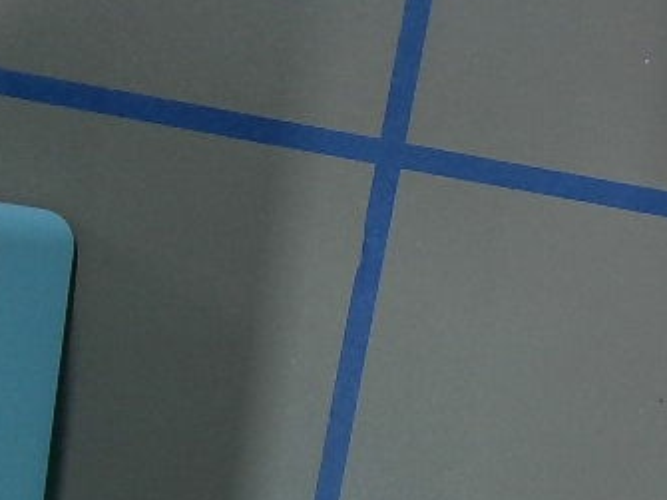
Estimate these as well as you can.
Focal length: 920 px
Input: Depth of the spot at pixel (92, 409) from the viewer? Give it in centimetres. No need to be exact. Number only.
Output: 38
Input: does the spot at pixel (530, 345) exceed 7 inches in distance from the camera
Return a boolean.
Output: True
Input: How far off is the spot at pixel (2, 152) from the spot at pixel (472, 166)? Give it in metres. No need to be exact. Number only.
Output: 0.19
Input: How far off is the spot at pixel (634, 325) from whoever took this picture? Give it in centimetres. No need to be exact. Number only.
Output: 36
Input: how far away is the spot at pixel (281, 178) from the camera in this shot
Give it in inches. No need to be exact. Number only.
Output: 15
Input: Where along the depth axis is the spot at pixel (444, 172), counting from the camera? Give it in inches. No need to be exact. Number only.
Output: 14
